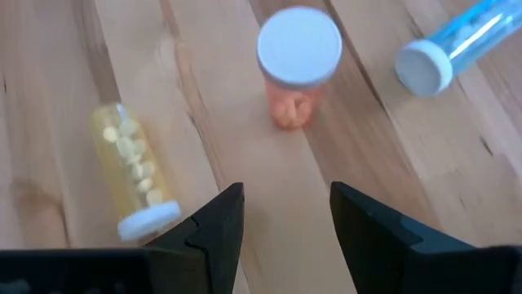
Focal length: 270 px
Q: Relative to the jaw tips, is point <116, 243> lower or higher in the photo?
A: Lower.
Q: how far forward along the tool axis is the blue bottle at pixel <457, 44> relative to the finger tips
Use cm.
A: 3.2 centimetres.
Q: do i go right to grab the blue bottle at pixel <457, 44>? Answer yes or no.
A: Yes.
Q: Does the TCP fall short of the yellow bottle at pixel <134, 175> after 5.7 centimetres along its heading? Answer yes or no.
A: No.
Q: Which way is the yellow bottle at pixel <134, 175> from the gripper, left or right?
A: Left.
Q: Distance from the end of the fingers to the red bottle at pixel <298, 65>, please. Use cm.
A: 5.2 centimetres.
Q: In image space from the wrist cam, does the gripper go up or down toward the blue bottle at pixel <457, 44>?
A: Up.
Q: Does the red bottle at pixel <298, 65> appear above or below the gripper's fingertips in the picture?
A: Above.
